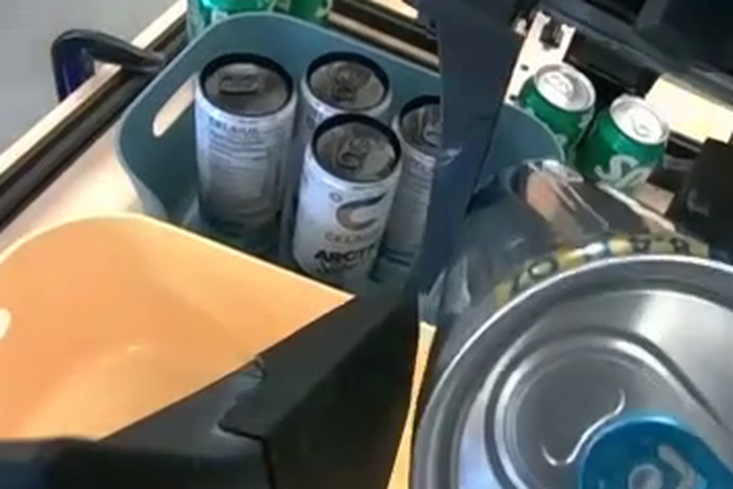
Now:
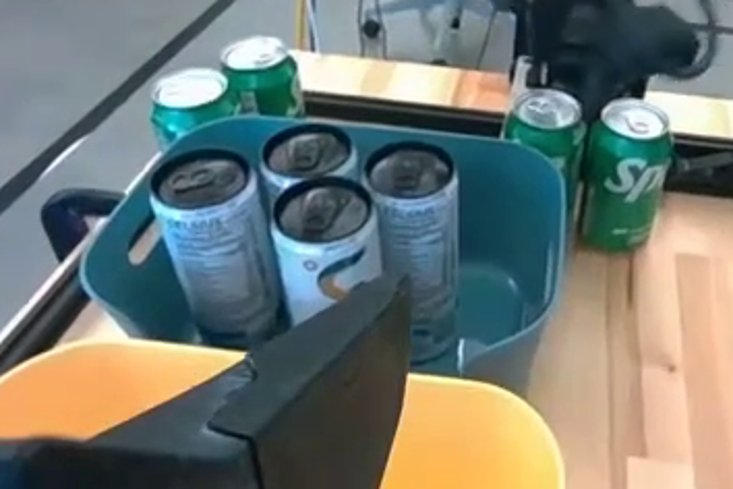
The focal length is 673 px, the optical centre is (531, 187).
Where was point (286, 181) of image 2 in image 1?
[325, 108]
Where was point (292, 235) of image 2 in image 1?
[325, 165]
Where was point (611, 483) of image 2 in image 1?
hidden
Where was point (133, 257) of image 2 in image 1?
[156, 128]
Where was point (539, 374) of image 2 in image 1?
hidden
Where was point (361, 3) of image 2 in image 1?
out of view
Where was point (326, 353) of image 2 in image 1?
on the gripper
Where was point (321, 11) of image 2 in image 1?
out of view
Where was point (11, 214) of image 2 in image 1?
out of view
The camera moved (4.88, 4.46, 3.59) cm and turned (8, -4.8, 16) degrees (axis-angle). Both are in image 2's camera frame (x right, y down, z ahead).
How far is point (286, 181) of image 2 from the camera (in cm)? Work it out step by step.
Match in image 1: (325, 108)
Lens distortion: small
With the camera's turn undone = (325, 108) rotated by (-8, 4.8, -16) degrees = (384, 253)
Shift in x = 384 - 286 = 98 px
Pixels from centre = 384 - 531 = -147 px
Depth = (focal length × move right - pixels from centre × move ahead) / shift = (673 × 4.88 - (-147) × 3.59) / 98 = (3284.24 - (-527.73)) / 98 = 3811.97 / 98 = 38.9 cm
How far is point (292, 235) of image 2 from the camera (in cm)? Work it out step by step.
Match in image 1: (325, 165)
Lens distortion: small
With the camera's turn undone = (325, 165) rotated by (-8, 4.8, -16) degrees = (398, 307)
Shift in x = 398 - 292 = 106 px
Pixels from centre = 398 - 531 = -133 px
Depth = (focal length × move right - pixels from centre × move ahead) / shift = (673 × 4.88 - (-133) × 3.59) / 106 = (3284.24 - (-477.47)) / 106 = 3761.71 / 106 = 35.5 cm
